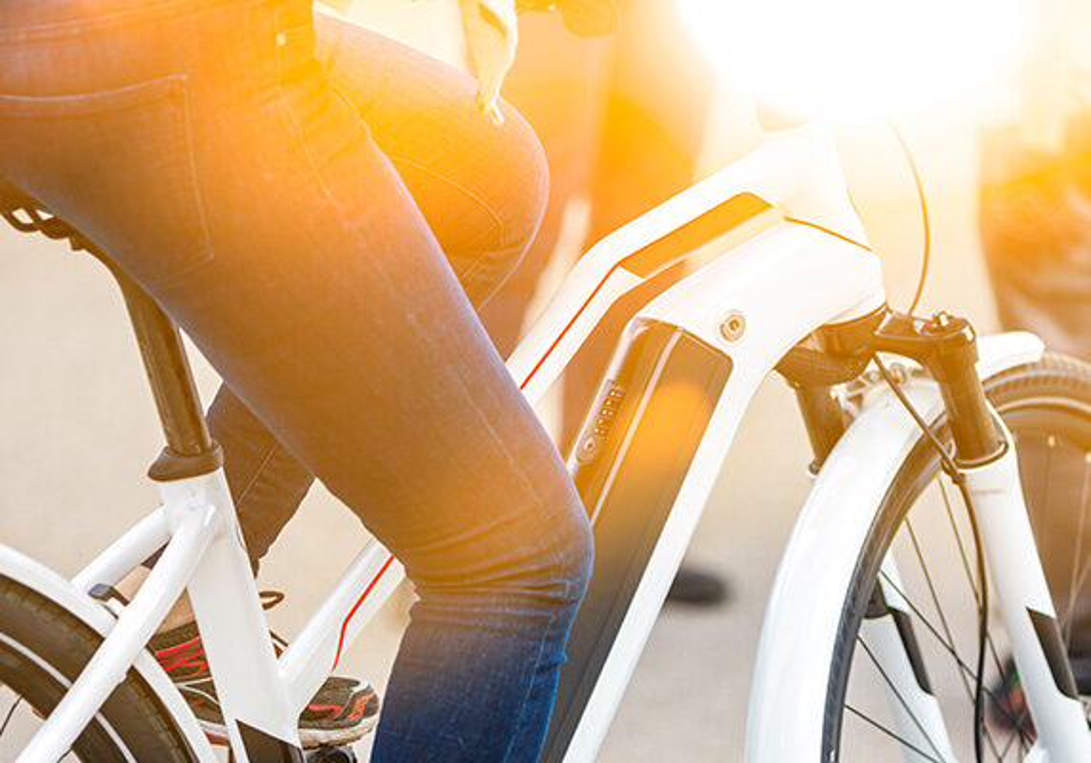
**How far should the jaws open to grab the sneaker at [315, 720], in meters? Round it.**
0.11 m

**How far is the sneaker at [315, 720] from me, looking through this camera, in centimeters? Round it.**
164 cm

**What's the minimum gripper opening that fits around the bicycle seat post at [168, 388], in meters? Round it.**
0.03 m

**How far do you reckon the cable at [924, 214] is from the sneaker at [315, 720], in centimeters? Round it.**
79 cm

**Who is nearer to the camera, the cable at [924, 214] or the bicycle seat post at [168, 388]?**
The bicycle seat post

